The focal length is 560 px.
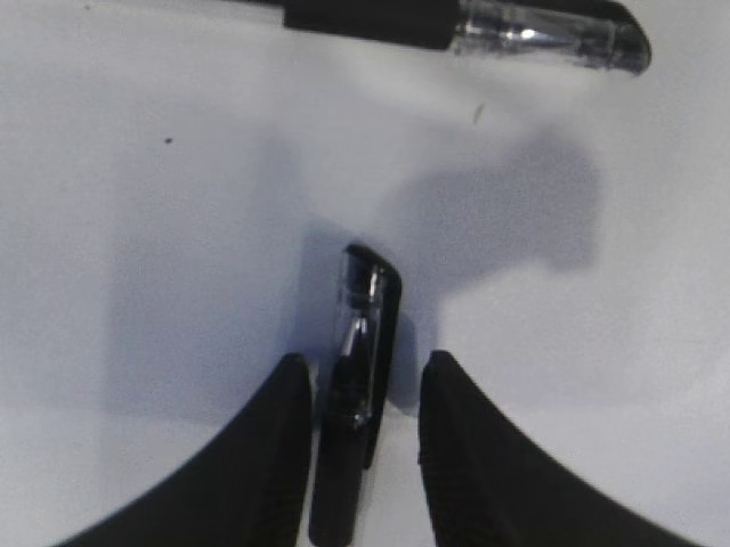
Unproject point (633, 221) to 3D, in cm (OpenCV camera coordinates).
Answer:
(5.7, -0.6, 12.1)

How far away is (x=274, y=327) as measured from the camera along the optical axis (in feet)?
0.384

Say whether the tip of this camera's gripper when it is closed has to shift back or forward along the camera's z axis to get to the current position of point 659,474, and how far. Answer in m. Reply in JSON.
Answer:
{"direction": "forward", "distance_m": 0.021}

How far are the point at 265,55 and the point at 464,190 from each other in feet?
0.152

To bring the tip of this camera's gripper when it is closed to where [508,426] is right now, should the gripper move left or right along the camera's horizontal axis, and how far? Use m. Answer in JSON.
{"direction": "right", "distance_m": 0.023}

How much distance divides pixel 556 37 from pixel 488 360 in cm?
6.8

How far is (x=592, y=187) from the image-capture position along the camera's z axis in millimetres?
117

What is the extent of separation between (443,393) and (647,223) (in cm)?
6.1

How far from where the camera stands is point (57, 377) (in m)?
0.114

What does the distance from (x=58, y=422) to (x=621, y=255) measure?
124mm

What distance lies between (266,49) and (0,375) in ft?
0.272

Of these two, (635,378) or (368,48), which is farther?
(635,378)

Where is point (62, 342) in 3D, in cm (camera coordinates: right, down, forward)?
(-6.1, 1.8, 11.2)

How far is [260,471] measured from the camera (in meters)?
0.075

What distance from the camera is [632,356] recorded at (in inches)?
5.14

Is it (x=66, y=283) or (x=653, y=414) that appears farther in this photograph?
(x=653, y=414)

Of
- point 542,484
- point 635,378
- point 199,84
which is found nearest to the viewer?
point 542,484

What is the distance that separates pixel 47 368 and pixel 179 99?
60 millimetres

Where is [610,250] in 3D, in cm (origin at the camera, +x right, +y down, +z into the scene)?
(5.3, 0.0, 12.2)

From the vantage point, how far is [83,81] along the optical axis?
0.326ft

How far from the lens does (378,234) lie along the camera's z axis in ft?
0.375

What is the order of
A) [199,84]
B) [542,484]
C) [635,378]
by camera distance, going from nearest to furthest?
[542,484] → [199,84] → [635,378]

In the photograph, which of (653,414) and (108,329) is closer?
(108,329)

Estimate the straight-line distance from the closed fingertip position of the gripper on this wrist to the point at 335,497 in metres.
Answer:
0.029

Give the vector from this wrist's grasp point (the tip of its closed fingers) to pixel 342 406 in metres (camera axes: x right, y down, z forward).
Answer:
(-0.004, 0.007, -0.005)

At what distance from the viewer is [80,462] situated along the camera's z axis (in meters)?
0.120

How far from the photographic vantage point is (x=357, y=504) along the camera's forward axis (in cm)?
12.6
